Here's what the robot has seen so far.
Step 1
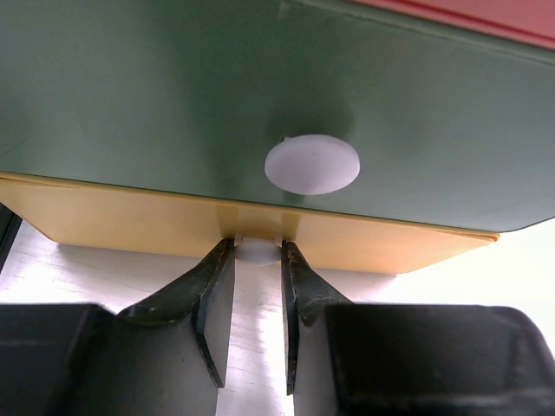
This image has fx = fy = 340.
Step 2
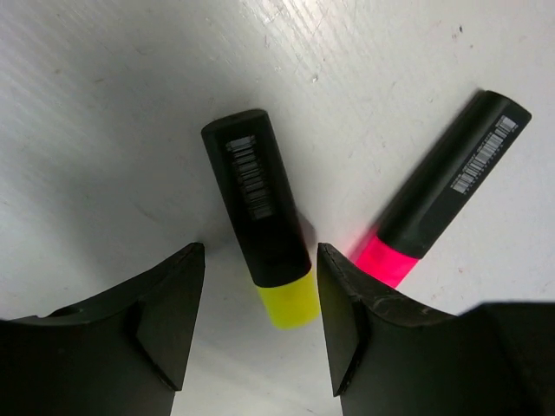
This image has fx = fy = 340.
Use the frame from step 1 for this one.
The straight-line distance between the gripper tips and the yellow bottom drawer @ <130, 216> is five centimetres.
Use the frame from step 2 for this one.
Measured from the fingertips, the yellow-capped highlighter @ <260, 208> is three centimetres away.
